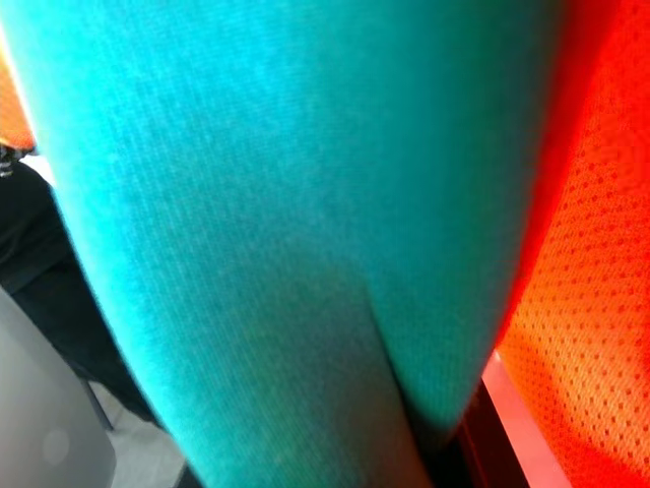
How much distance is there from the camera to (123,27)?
0.149ft

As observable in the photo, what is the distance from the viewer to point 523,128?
2.21 inches

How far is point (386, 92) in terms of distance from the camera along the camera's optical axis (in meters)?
0.053

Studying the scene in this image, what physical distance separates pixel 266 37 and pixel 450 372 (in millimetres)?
53

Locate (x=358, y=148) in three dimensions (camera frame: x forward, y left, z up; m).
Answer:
(0.054, -0.005, 0.013)

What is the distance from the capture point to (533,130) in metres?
0.057

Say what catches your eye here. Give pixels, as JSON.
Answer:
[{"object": "teal strap", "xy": [284, 202]}]

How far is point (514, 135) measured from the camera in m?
0.056

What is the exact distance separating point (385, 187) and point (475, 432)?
0.137ft

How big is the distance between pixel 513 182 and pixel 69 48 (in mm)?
59

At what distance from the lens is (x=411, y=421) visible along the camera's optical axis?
6.2 centimetres

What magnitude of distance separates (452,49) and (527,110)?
0.046ft

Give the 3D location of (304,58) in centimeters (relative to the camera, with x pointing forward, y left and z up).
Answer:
(5.0, 0.2, 2.3)

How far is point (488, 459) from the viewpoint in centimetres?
6.1

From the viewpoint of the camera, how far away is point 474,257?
2.30 inches
